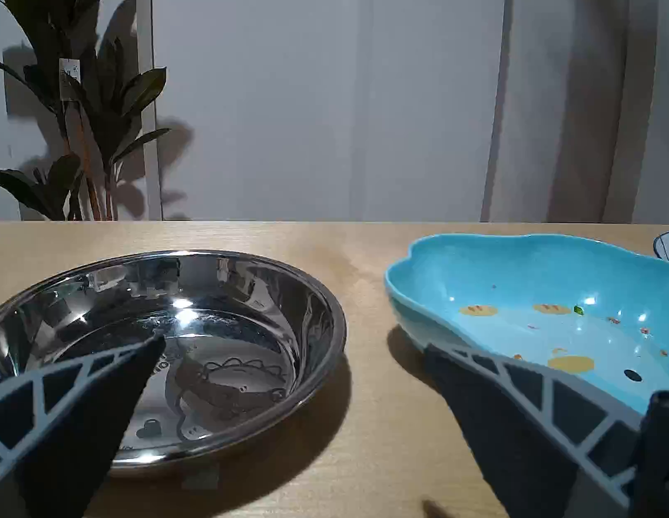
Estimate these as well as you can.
Estimate the extra distance from the camera to the point at column 90, row 19 compared with the point at column 36, row 304. Answer in metres. Answer: 0.929
What is the distance between the camera and the point at column 407, row 182 (metres)? Answer: 1.555
Depth reading at the point at column 413, row 500 (metres)? Answer: 0.162
i need the depth for the point at column 177, row 128
Answer in metres. Answer: 1.514
